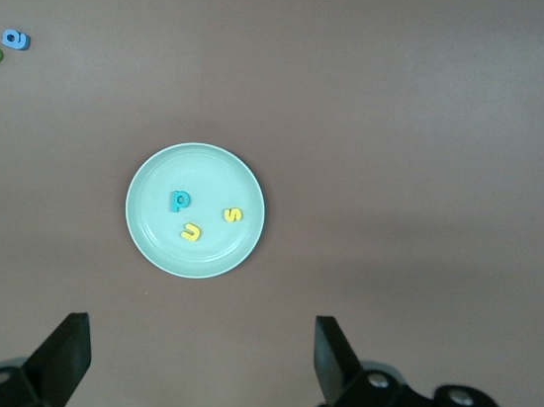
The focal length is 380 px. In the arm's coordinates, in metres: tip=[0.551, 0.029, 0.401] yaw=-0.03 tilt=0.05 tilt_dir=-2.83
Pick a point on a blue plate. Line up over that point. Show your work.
Blue plate: pixel (219, 183)
Going straight down, the gripper lands at: (234, 189)
Error right in the picture ≈ -0.022 m
Error up in the picture ≈ 0.010 m
Picture right, in the arm's axes = (cos(yaw), sin(yaw)) = (cos(-0.03), sin(-0.03)) = (1.000, -0.030)
Picture up, in the arm's axes = (-sin(yaw), cos(yaw)) = (0.030, 1.000)
Move = error right × picture right + error up × picture up = -0.022 × (1.000, -0.030) + 0.010 × (0.030, 1.000) = (-0.022, 0.011) m
Goal = tip + move = (0.551, 0.029) + (-0.022, 0.011) = (0.529, 0.040) m
Distance to move = √((-0.022)² + 0.011²) = 0.025 m
Already lined up (within 0.02 m)? 0.025 ≥ 0.02, so no
